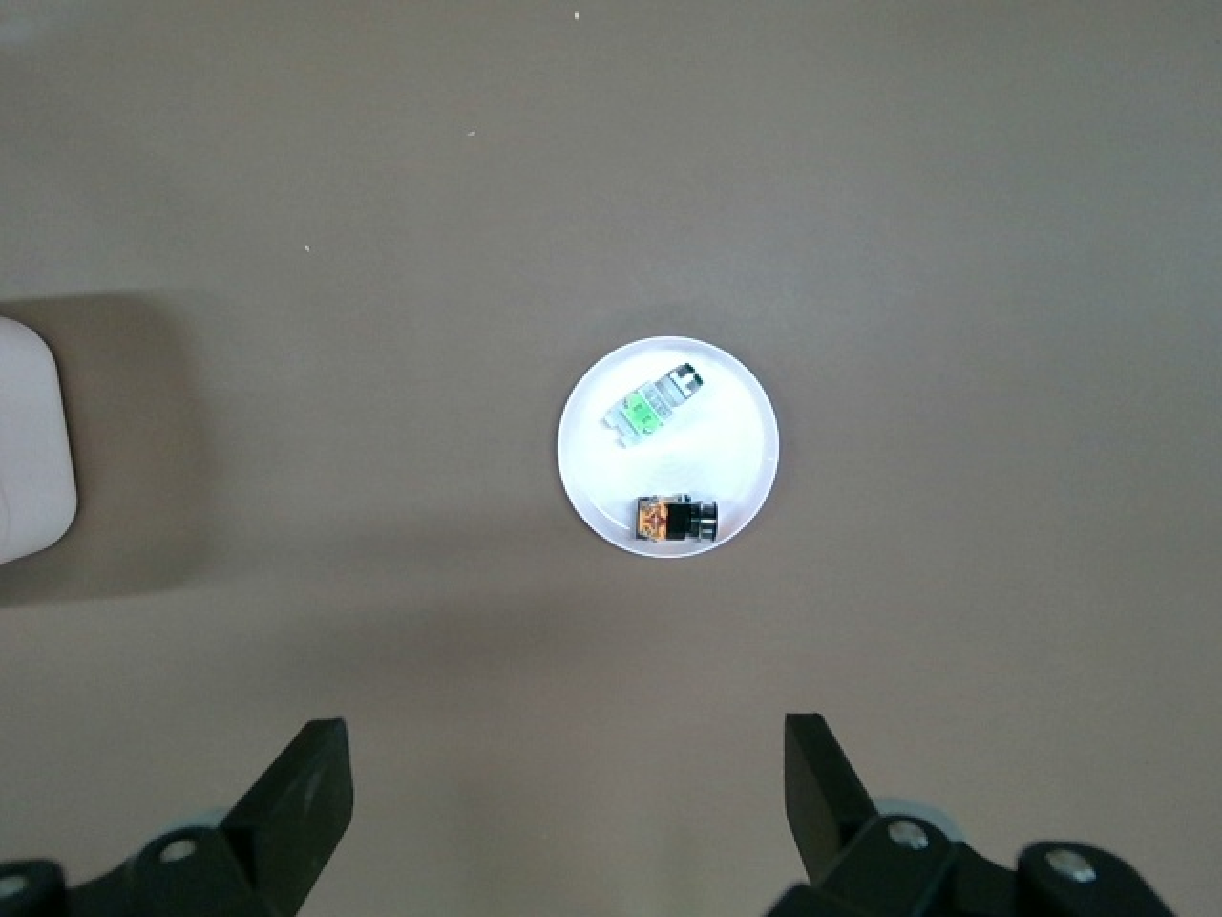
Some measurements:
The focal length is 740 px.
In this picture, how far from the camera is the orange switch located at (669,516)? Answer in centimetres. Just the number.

60.8

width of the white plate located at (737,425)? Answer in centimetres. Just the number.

18.6

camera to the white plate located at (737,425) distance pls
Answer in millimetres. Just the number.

628

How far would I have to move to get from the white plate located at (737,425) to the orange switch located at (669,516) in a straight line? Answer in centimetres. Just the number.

9.9

